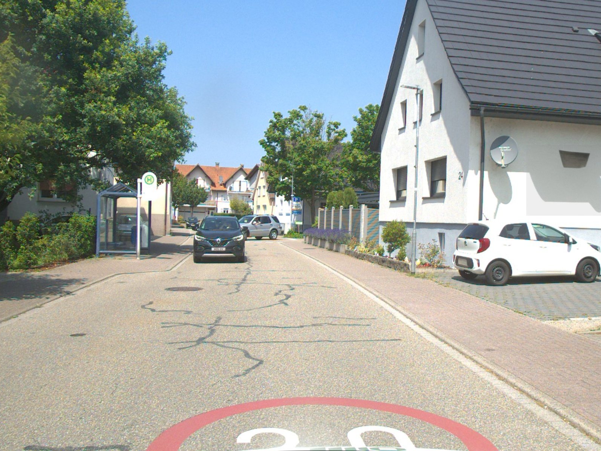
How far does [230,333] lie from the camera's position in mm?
8246

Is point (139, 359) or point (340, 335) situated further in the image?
point (340, 335)

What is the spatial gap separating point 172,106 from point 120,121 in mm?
4355

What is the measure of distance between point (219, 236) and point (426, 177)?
7540 millimetres

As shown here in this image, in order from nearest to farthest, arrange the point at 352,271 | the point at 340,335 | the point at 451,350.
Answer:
the point at 451,350 < the point at 340,335 < the point at 352,271

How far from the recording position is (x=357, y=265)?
19218 millimetres

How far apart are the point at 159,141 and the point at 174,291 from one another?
13.0m

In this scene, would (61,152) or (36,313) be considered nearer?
(36,313)

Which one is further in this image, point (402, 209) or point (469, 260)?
point (402, 209)

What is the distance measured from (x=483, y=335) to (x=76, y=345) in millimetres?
5185

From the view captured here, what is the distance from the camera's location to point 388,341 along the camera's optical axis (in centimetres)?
778

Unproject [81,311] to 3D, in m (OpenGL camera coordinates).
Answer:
(-3.58, -1.35, -10.09)

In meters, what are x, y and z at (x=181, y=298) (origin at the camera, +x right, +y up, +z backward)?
(-2.25, -1.32, -11.64)

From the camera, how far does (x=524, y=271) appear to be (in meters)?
14.1

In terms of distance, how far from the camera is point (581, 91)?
57.0 ft

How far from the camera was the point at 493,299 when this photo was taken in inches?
451

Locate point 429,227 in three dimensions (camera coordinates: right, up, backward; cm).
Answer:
(430, -6, -2005)

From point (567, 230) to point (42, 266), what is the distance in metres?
14.0

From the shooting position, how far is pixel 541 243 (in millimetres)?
14187

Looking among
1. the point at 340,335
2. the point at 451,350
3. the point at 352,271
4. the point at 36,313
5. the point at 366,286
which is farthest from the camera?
the point at 352,271

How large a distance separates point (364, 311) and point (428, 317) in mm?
1174

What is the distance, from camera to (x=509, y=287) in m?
13.3

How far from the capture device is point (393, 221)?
69.7 ft
